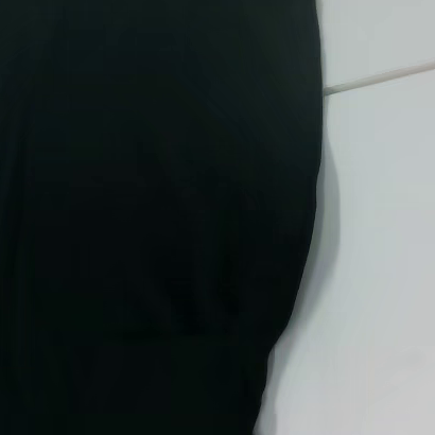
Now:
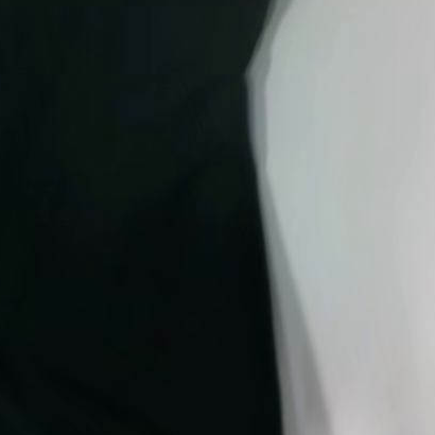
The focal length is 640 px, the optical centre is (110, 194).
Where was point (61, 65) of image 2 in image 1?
[79, 385]
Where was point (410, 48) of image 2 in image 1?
[412, 410]
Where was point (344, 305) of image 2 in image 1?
out of view
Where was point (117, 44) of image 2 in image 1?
[134, 370]
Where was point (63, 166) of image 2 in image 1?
out of view
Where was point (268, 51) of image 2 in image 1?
[280, 396]
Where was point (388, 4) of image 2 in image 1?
[385, 363]
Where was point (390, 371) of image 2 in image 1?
out of view
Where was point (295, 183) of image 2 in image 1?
out of view
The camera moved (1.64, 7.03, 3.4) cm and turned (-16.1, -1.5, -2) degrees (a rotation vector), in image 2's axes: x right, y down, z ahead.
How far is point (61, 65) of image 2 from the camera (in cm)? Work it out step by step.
In image 1: (79, 385)
Lens distortion: small
Without the rotation = (79, 385) rotated by (16.1, 1.5, 2) degrees = (94, 199)
Parallax in y = 199 - 65 = 134 px
Pixels from centre = 199 - 194 = 5 px
Depth = (focal length * move down - pixels from centre * move ahead) / parallax = (640 * 7.03 - 5 * 3.4) / 134 = (4499.2 - 17) / 134 = 4482.2 / 134 = 33.4 cm
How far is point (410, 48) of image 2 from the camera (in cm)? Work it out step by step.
In image 1: (412, 410)
Lens distortion: small
Without the rotation = (412, 410) rotated by (16.1, 1.5, 2) degrees = (411, 234)
Parallax in y = 234 - 48 = 186 px
Pixels from centre = 234 - 194 = 40 px
Depth = (focal length * move down - pixels from centre * move ahead) / parallax = (640 * 7.03 - 40 * 3.4) / 186 = (4499.2 - 136) / 186 = 4363.2 / 186 = 23.5 cm
